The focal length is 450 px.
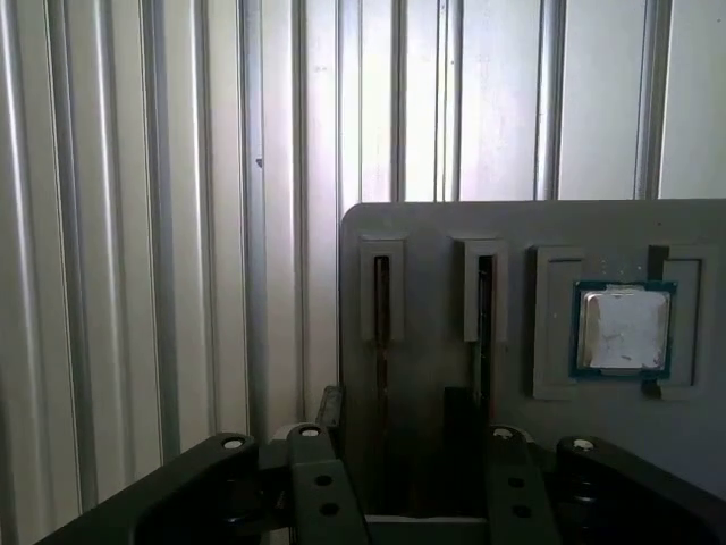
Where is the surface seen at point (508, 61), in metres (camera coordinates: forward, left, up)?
(0.174, -0.057, 0.084)

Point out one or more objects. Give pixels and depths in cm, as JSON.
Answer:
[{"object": "ram", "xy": [381, 341], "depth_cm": 15.9}, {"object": "grey parts plate", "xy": [431, 244], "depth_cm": 17.4}, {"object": "ribbed table", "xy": [159, 227], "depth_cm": 18.9}, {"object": "loose processor", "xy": [622, 329], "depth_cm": 16.3}]

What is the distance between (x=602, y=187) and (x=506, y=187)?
0.124 feet

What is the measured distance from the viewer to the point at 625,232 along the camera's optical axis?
0.17 m

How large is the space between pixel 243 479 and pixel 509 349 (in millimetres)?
114

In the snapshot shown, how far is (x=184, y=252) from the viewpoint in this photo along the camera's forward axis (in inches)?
7.43

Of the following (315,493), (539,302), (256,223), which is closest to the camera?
(315,493)

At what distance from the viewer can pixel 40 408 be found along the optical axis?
200mm

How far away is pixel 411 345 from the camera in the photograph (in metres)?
0.18

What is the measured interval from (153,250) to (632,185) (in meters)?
0.20

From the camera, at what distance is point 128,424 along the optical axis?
19.8 cm

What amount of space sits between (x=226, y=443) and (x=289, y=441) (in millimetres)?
15

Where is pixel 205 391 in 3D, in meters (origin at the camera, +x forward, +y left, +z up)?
(0.195, 0.069, -0.049)

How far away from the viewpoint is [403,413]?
7.21 inches

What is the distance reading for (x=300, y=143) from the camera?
182mm

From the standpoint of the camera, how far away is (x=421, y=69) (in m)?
0.18

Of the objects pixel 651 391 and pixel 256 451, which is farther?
pixel 651 391
